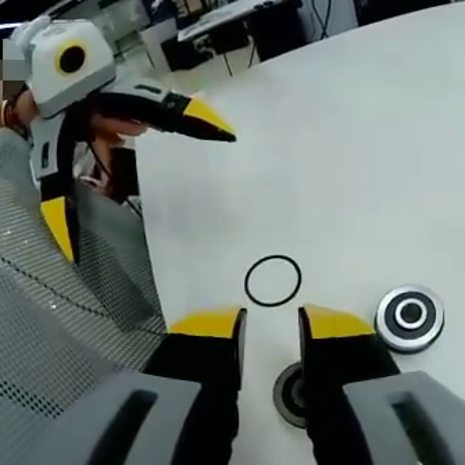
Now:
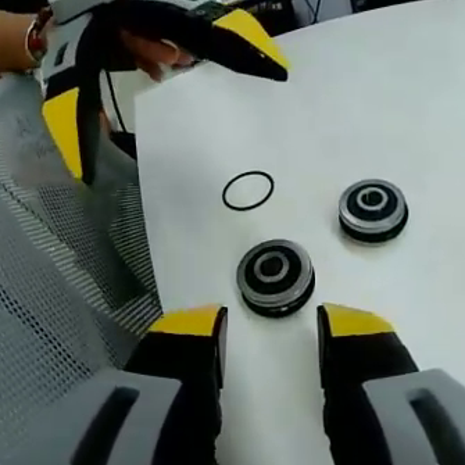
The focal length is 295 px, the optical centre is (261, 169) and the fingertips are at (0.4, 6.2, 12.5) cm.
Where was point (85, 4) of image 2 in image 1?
[62, 104]
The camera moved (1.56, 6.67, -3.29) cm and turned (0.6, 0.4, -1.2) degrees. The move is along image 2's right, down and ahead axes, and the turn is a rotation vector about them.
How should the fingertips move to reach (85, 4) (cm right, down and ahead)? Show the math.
In image 1: (62, 104)
Lens distortion: too large to triangulate
Estimated depth ≈ 14.1 cm
Right of the camera ≈ -11.2 cm
Down from the camera ≈ -10.5 cm
Offset = (right, down, depth) − fingertips = (-11.2, -10.5, 14.1) − (0.4, 6.2, 12.5) = (-11.6, -16.7, 1.6) cm
Between the fingers? no
